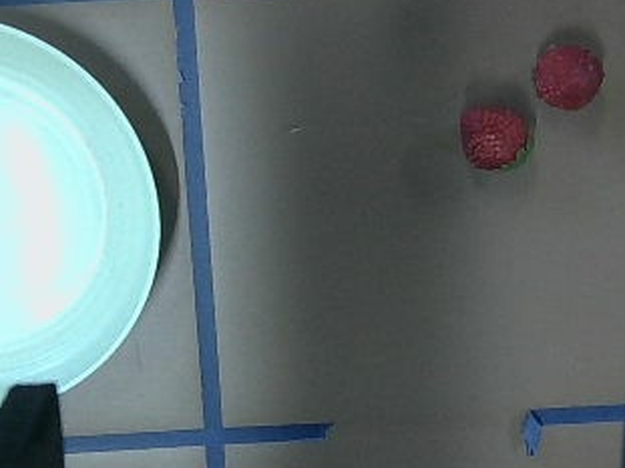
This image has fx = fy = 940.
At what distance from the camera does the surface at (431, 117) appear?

It's about 18 in away.

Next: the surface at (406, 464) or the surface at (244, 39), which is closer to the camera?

The nearer one is the surface at (244, 39).

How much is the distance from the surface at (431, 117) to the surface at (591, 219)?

Somewhere around 4 in.

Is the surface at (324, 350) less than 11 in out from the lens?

No.

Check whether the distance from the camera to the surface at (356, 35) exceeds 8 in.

Yes.

